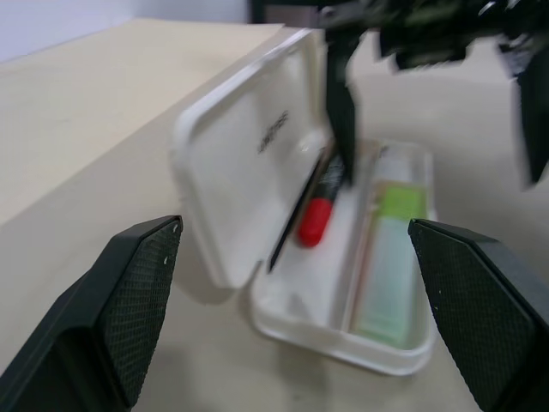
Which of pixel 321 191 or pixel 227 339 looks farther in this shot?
pixel 321 191

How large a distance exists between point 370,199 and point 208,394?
15.2 centimetres

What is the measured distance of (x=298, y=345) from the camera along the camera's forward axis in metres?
0.15

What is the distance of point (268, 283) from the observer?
17.2 cm

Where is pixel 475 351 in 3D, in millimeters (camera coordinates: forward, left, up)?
(69, -42, -30)

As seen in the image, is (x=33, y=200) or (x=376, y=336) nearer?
(x=376, y=336)

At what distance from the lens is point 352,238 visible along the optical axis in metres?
0.20

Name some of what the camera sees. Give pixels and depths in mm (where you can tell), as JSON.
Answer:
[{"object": "white pencil case", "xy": [390, 358], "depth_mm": 138}, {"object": "pale green marker", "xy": [387, 257]}, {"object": "red marker", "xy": [315, 219], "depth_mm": 197}]

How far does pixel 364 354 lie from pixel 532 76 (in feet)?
0.47

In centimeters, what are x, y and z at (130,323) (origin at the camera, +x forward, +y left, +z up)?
(6.6, 2.9, -2.3)

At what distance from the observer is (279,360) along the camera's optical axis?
149mm

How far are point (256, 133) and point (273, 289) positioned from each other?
0.262 feet

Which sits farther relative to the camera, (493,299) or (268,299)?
(268,299)

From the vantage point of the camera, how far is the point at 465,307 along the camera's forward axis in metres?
0.07

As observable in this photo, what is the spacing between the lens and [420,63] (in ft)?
0.57

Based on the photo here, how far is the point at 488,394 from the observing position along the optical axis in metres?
0.07

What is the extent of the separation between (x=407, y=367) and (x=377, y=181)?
0.435ft

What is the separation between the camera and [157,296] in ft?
0.27
